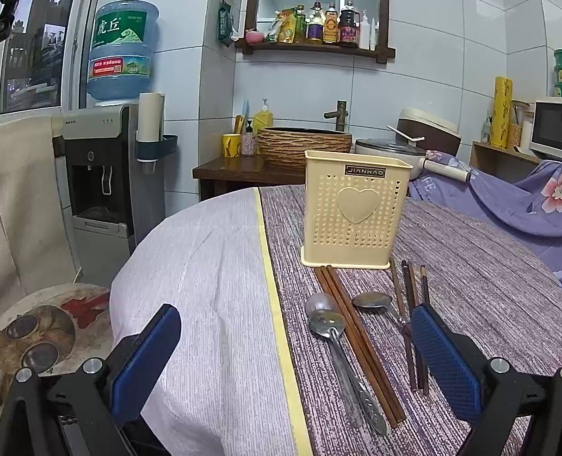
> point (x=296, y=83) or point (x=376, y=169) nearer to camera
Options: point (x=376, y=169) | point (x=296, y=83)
point (x=376, y=169)
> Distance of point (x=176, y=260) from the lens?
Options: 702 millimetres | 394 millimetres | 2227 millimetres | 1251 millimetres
394 millimetres
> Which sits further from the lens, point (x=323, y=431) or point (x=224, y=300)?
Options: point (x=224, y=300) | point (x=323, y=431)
point (x=224, y=300)
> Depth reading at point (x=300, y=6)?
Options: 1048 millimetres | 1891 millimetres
1048 millimetres
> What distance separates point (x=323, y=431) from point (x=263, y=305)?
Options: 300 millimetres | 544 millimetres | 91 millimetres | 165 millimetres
165 millimetres
